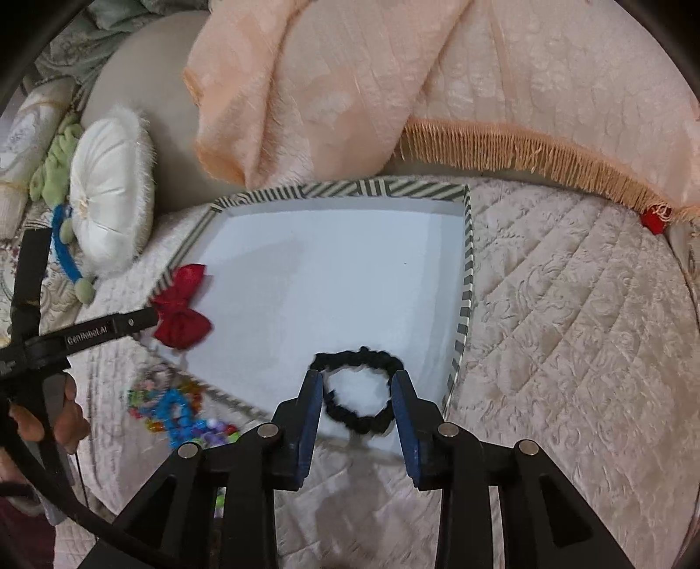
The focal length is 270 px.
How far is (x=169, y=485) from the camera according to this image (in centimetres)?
5.1

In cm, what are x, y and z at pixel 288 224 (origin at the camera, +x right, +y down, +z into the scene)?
(-7.5, -10.1, 29.9)

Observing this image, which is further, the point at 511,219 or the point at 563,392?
the point at 511,219

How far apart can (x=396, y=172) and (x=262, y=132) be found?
186 millimetres

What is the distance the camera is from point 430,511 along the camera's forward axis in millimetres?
126

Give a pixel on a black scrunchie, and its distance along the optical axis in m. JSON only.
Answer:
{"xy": [359, 390], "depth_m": 0.179}

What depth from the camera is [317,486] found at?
151 mm

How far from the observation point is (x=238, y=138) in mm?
297

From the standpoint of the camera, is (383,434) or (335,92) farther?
(335,92)

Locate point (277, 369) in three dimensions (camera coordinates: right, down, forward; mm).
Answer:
(-59, 46, 204)

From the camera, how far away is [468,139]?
221mm

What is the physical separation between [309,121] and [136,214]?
0.354 meters

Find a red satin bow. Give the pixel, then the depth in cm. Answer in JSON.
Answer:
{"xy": [182, 313], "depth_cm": 24.9}

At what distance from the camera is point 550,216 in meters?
0.217

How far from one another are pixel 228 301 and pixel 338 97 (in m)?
0.253

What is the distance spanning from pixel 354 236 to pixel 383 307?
0.090 metres

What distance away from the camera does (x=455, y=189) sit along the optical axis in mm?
219

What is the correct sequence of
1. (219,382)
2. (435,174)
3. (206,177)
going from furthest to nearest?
1. (206,177)
2. (435,174)
3. (219,382)

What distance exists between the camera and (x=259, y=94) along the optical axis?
23.8 centimetres

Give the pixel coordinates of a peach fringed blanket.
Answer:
(394,79)

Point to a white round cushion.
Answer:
(112, 193)
